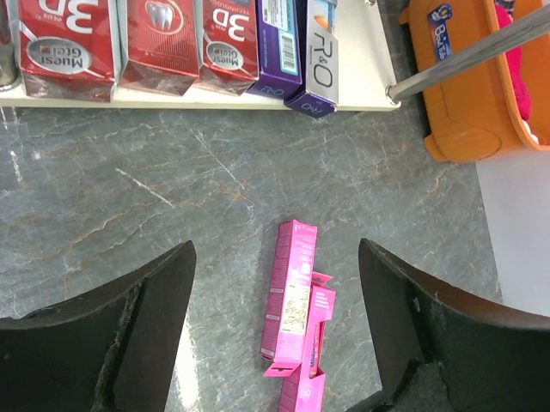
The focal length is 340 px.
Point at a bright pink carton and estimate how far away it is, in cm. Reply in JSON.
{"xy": [285, 324], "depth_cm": 37.3}
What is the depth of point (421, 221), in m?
0.607
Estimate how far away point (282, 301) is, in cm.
37.8
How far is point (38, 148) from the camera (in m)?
0.294
